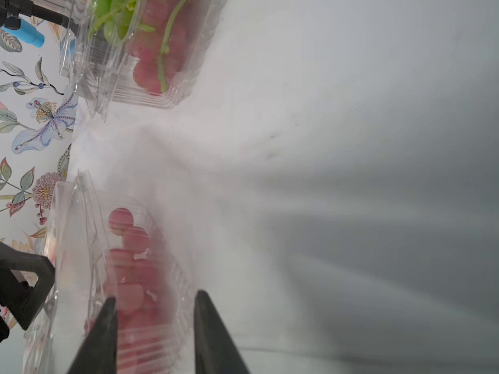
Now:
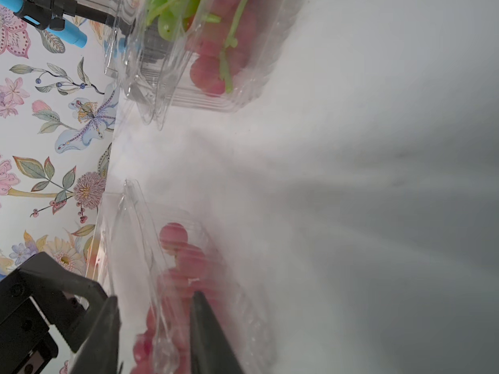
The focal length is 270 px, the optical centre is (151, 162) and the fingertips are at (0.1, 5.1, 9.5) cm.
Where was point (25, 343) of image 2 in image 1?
out of view
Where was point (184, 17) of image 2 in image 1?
[123, 26]
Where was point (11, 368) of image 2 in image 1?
out of view
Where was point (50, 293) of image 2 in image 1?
[2, 276]
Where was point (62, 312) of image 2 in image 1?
[14, 293]
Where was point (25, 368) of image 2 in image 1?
out of view
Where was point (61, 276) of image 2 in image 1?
[12, 256]
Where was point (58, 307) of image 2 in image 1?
[10, 288]
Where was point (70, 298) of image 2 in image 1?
[21, 281]
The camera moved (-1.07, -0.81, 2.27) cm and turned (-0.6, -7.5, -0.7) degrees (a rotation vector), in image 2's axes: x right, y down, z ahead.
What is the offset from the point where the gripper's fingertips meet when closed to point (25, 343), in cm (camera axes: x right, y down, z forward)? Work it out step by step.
Same point in image 1: out of view, so can't triangulate
Estimated depth ≈ 17.0 cm
Right of the camera ≈ -8.0 cm
Down from the camera ≈ 10.6 cm
From the fingertips = (right, down, depth) - fingertips = (-8.0, 10.6, 17.0) - (0.1, 5.1, 9.5) = (-8.1, 5.5, 7.5) cm
Is that point where the fingertips would close? no
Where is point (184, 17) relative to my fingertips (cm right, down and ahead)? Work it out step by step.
Same point in image 1: (123, 26)
Lens distortion: small
Corrected for the turn = (123, 26) rotated by (0.6, 7.5, 0.7) degrees = (160, 23)
Parallax in x = 160 - 184 = -24 px
Pixels from centre = 160 - 151 = 9 px
Depth = (focal length × move right - pixels from centre × move ahead) / parallax = (270 × (-1.07) - 9 × 2.27) / (-24) = (-288.9 - 20.43) / (-24) = -309.33 / (-24) = 12.9 cm
Right of the camera ≈ 1.6 cm
Down from the camera ≈ -6.5 cm
From the fingertips = (right, down, depth) - fingertips = (1.6, -6.5, 12.9) - (0.1, 5.1, 9.5) = (1.5, -11.6, 3.4) cm
Is that point where the fingertips would close? no
